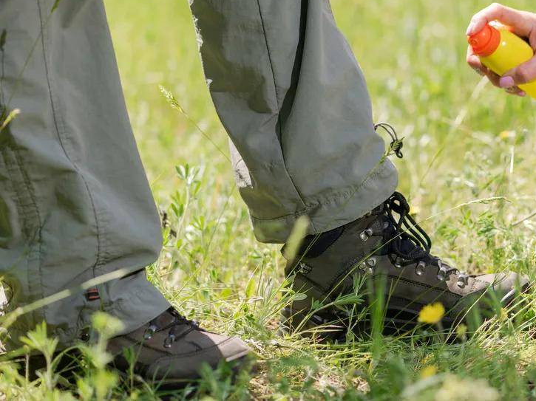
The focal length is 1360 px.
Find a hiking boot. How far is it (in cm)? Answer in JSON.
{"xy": [391, 265], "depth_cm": 159.7}
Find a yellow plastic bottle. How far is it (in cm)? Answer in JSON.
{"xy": [514, 55], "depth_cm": 161.4}
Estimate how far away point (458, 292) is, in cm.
161.0
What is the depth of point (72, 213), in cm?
137.8
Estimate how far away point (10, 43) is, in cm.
133.6
